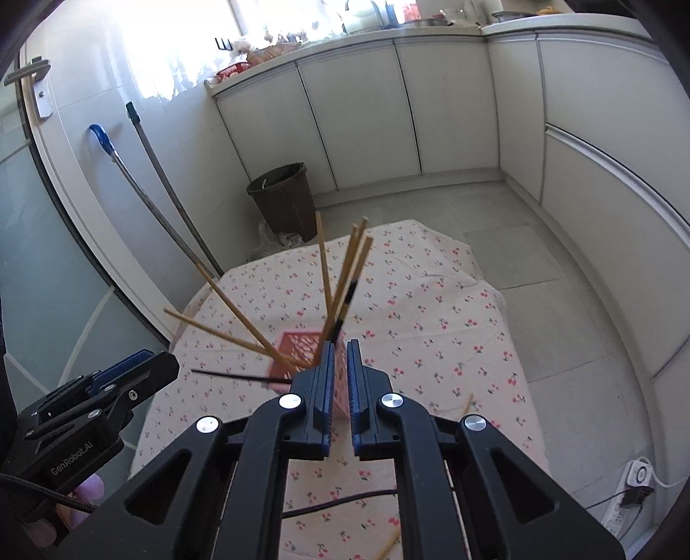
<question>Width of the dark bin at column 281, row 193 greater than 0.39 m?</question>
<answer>no</answer>
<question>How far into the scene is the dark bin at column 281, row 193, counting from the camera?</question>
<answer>The dark bin at column 281, row 193 is at a depth of 95.1 cm.</answer>
